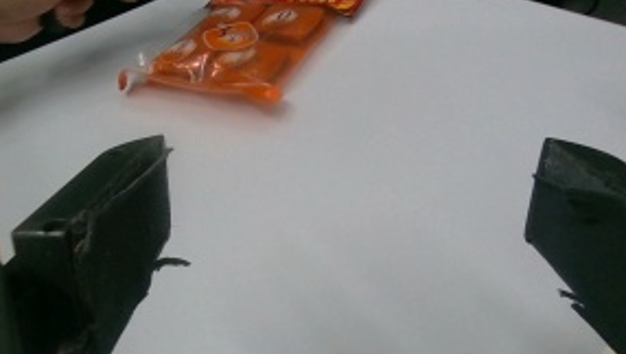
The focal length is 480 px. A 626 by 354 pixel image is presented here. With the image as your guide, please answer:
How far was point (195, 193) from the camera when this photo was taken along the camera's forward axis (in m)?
0.335

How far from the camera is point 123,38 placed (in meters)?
0.531

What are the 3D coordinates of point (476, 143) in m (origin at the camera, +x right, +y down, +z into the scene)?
(0.112, -0.024, 0.330)

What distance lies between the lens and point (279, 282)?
0.273 m

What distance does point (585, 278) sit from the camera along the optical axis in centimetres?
8.4

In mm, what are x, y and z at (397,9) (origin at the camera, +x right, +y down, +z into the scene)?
(87, -174, 485)

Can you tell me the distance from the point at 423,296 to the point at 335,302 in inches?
1.81

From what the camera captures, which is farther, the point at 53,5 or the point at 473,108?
the point at 53,5

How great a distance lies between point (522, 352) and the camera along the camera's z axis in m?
0.228

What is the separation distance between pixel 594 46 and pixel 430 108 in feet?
0.508

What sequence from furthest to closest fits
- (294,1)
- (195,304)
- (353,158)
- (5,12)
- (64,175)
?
(294,1)
(5,12)
(64,175)
(353,158)
(195,304)

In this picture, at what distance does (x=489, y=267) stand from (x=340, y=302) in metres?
0.082

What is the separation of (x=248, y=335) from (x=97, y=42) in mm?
425

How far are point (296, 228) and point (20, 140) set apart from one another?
0.923 feet

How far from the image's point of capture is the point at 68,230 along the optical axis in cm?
6.3

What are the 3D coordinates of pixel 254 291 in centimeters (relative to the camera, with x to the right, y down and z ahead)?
(-3.3, 6.4, 27.1)

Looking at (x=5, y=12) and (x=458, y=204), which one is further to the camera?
(x=5, y=12)

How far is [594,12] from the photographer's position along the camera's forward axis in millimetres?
1585

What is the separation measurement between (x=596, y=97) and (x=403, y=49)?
0.160 m

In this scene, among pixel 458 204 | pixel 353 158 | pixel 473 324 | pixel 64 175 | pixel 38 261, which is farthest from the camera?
pixel 64 175

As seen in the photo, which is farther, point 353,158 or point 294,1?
point 294,1

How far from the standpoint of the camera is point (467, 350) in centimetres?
23.2

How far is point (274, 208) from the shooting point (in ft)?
1.026
